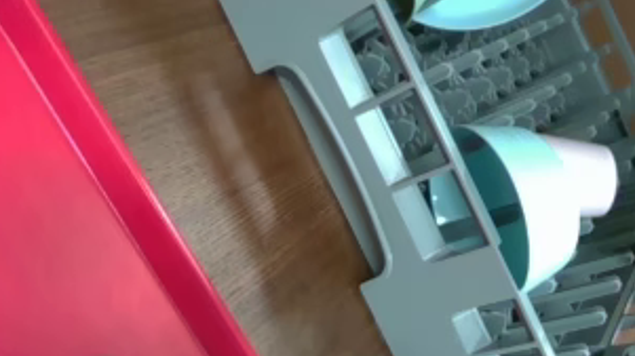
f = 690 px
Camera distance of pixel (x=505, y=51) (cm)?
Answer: ~68.0 centimeters.
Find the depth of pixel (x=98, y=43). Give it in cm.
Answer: ~36.4 centimeters.
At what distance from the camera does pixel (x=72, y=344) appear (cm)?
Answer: ~30.2 centimeters.
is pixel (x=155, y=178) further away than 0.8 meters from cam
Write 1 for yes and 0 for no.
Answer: 0
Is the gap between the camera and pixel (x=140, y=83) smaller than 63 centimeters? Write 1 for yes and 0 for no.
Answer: 1
